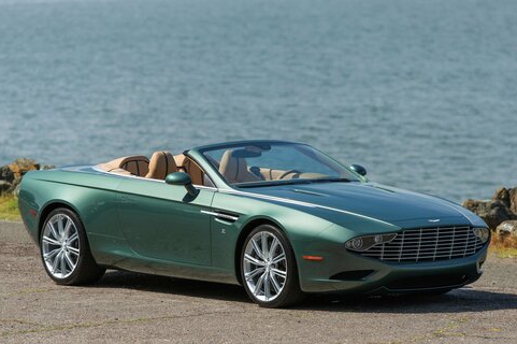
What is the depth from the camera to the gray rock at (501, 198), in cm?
2315.6
